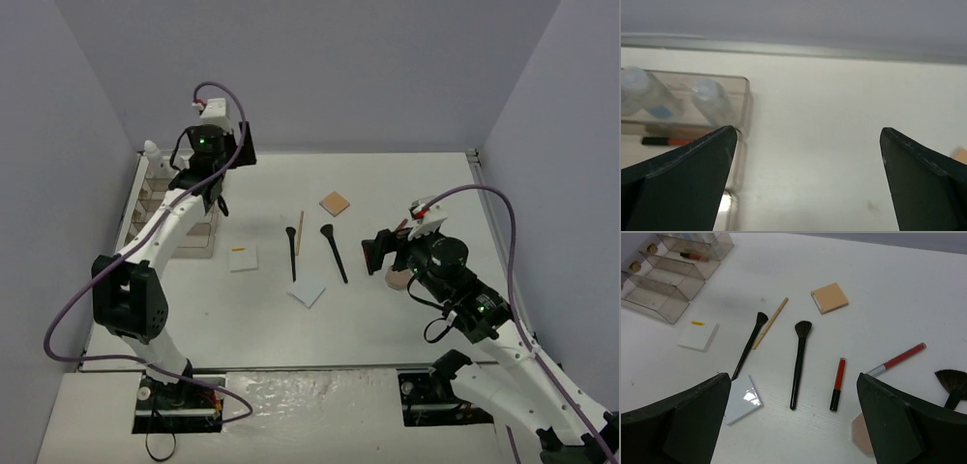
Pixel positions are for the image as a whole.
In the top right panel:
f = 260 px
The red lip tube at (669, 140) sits thirty-one centimetres from the gripper's fingertips.
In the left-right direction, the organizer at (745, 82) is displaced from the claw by twelve centimetres left.
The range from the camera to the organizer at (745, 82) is forty-three centimetres.
